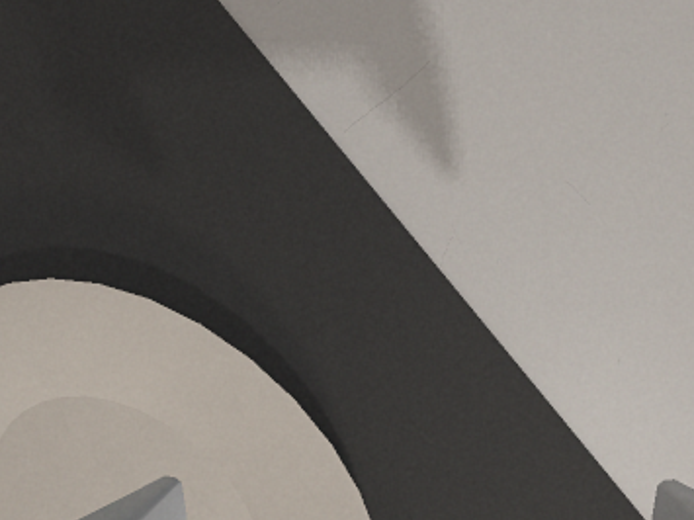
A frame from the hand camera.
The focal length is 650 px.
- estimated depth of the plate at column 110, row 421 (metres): 0.253
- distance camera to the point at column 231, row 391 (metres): 0.231
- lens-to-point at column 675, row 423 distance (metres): 0.228
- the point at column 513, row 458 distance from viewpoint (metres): 0.237
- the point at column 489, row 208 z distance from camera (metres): 0.224
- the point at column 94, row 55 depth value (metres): 0.234
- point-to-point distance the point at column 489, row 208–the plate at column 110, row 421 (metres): 0.173
